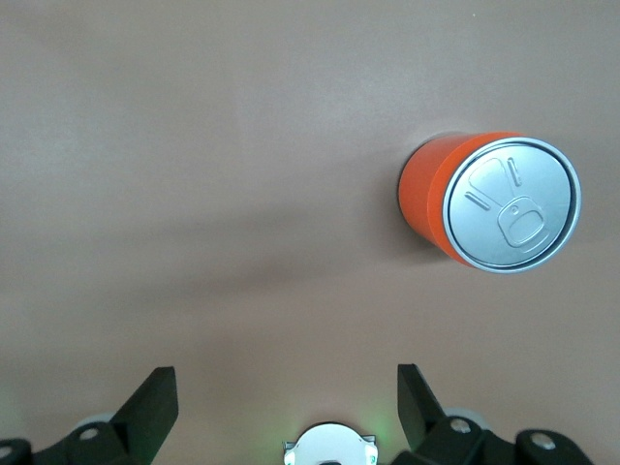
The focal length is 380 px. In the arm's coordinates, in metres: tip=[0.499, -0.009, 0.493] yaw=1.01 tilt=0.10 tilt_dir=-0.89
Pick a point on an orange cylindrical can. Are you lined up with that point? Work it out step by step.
Orange cylindrical can: pixel (488, 201)
Where the gripper would land: (312, 207)
Offset right in the picture ~ 0.211 m
Offset up in the picture ~ 0.036 m
Picture right, in the arm's axes = (cos(yaw), sin(yaw)) = (cos(1.01), sin(1.01)) = (0.532, 0.847)
Picture up, in the arm's axes = (-sin(yaw), cos(yaw)) = (-0.847, 0.532)
Move = offset right * picture right + offset up * picture up = 0.211 * (0.532, 0.847) + 0.036 * (-0.847, 0.532) = (0.082, 0.198) m
New position = tip + move = (0.499, -0.009) + (0.082, 0.198) = (0.581, 0.189) m
Distance to move = sqrt(0.082**2 + 0.198**2) = 0.214 m
Lined up (within 0.02 m)? 0.214 >= 0.02, so no
